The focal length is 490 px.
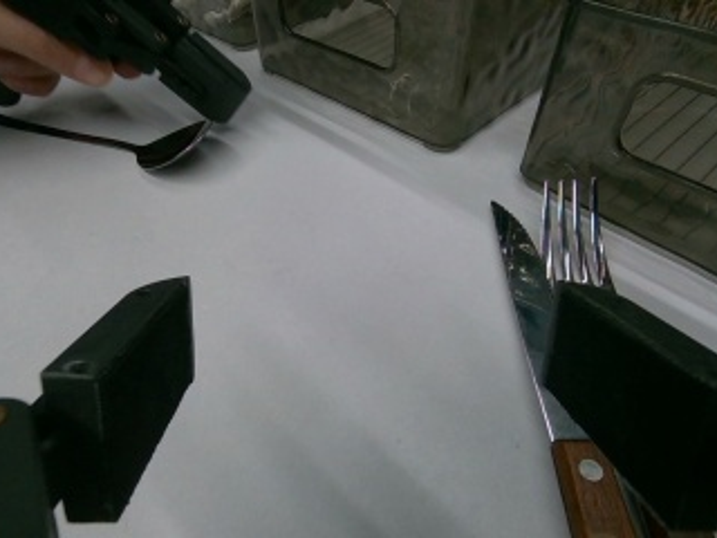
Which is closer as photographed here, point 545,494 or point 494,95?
point 545,494

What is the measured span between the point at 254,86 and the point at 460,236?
0.564ft

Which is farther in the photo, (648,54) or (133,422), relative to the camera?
(648,54)

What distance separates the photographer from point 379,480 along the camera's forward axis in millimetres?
139

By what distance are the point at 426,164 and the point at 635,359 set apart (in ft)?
0.564

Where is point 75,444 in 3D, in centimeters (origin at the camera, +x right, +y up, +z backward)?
(-3.7, -2.3, -6.0)

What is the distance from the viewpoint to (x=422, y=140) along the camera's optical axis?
0.246 meters

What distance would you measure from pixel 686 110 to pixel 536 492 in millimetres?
223

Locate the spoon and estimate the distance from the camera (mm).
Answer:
(171, 146), 240 mm

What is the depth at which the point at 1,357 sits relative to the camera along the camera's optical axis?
16.7cm

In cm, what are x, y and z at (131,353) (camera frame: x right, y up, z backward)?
(-3.3, -1.2, -6.7)

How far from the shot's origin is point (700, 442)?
0.068 m

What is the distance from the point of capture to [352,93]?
26.1 centimetres

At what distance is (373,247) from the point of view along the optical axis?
0.201 meters

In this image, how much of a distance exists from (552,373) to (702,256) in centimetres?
12.3

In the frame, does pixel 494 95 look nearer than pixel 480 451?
No

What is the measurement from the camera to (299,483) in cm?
13.8

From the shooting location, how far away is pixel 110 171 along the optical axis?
242 mm

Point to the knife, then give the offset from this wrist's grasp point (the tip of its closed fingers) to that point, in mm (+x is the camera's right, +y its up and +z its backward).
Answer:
[520, 270], offset (61, 6, -77)
